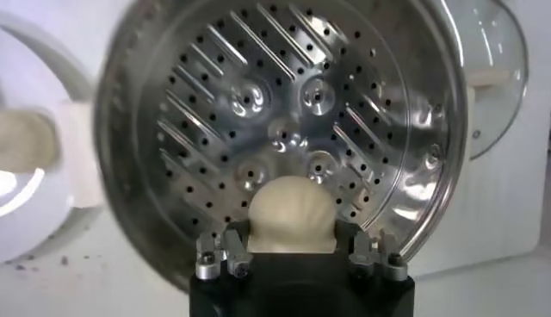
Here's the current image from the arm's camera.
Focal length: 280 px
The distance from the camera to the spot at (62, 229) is 37.5 cm.
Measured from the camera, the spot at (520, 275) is 49.7 cm away.
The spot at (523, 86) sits 48.4 cm from the camera.
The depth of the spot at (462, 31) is 44.4 cm.
